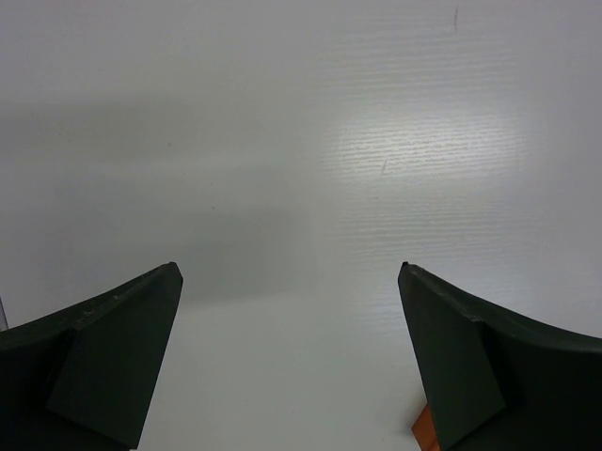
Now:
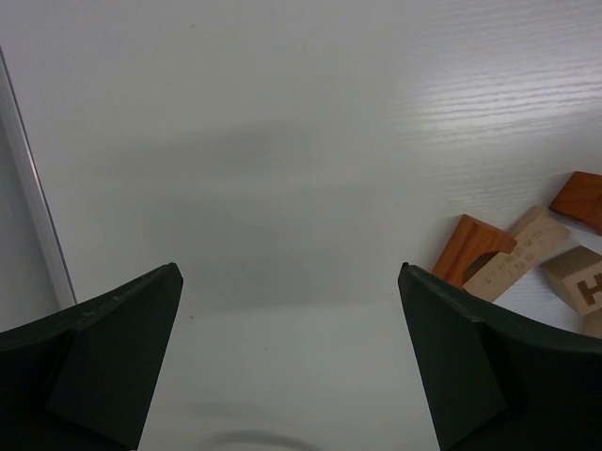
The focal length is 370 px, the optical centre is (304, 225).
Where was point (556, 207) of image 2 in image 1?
hidden
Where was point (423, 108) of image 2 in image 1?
hidden
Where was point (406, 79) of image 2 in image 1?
hidden
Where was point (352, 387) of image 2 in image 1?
out of view
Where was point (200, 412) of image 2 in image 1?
out of view
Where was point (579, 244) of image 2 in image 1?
hidden
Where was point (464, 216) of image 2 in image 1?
hidden
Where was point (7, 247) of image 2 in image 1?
out of view
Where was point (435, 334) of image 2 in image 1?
on the gripper
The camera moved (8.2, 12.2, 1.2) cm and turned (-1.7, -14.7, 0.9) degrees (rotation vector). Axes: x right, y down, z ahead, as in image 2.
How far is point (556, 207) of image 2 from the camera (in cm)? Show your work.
In image 1: hidden, so can't triangulate
Depth by eye ≈ 24.2 cm
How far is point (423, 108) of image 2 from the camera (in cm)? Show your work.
In image 1: hidden, so can't triangulate
Depth by eye ≈ 24.6 cm
